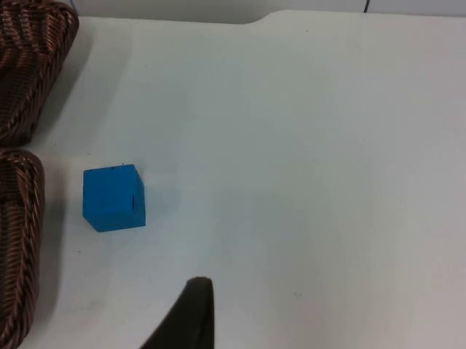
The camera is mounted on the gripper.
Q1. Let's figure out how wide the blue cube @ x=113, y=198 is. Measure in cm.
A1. Around 6.5 cm across.

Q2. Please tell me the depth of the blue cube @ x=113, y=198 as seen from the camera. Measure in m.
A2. The blue cube @ x=113, y=198 sits about 0.423 m away.

